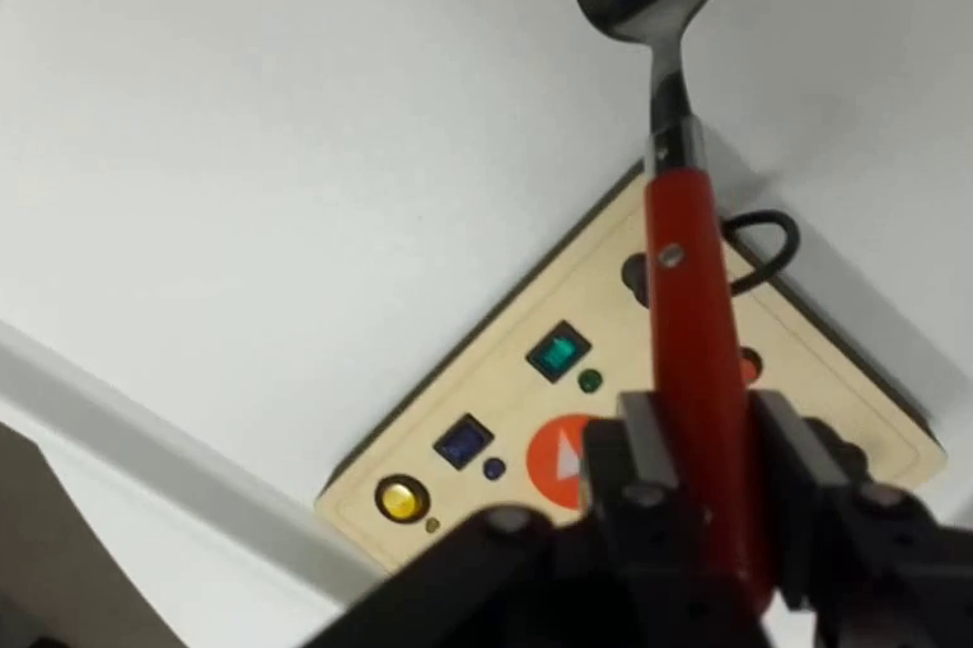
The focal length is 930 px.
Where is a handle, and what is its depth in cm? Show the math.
Pixel: (705, 409)
Opposite edges: (657, 399), (745, 385)
Span in pixels = sqrt((745 - 657)**2 + (399 - 385)**2) = 89 px
Physical span ~ 1.5 cm
Distance from the camera = focal length * physical span / span in pixels = 930 * 1.5 / 89 = 15.7 cm
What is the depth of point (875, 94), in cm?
31.7
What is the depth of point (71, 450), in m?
0.41
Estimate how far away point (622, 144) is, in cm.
33.7
